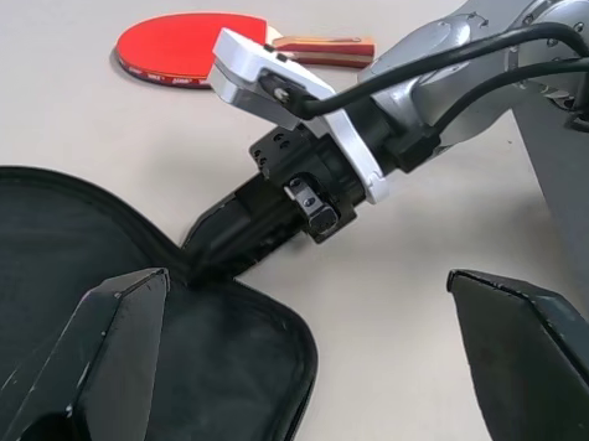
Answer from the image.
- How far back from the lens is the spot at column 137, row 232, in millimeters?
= 303
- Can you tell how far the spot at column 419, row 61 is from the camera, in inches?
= 8.5
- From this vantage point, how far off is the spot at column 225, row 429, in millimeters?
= 226
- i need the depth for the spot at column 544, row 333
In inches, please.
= 2.8
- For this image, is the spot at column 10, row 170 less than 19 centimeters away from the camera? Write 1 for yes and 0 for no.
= 0
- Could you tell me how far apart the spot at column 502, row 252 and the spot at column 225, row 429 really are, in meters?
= 0.215
